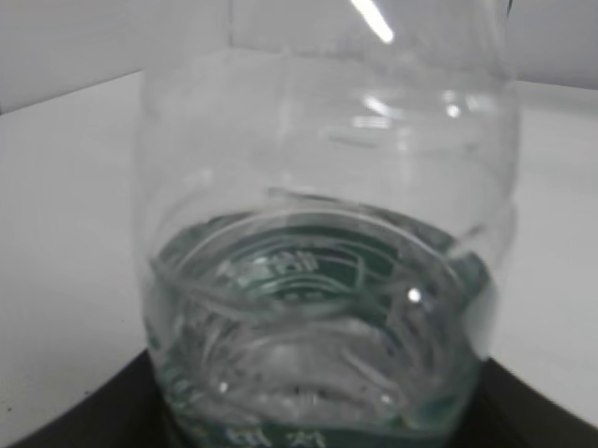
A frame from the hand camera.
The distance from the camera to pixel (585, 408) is 167mm.
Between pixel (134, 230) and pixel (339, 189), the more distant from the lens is pixel (339, 189).
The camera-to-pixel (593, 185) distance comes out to 324mm.
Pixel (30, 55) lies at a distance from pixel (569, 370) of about 455mm.
